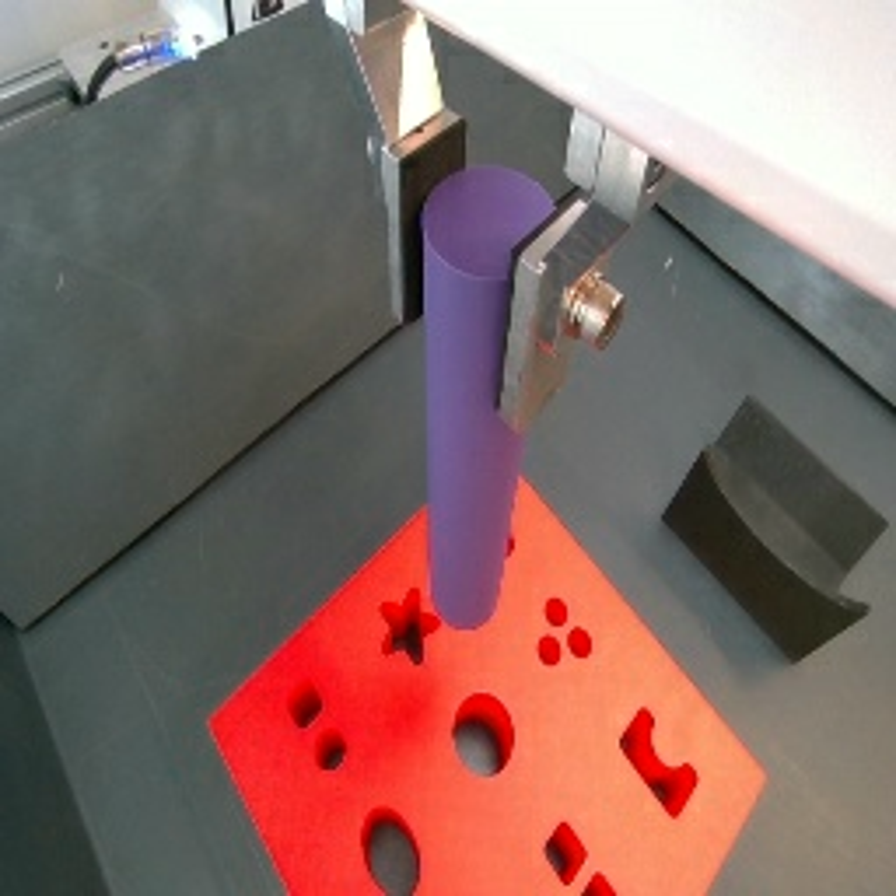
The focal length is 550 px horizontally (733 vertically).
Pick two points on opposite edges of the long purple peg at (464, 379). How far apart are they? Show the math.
Physical size ~ 14.9 cm
Opposite edges: (434, 603), (494, 167)
Size in pixels = sqrt((494 - 434)**2 + (603 - 167)**2) = 440 px
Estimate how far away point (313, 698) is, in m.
0.338
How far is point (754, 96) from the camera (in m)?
0.062
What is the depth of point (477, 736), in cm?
35.2
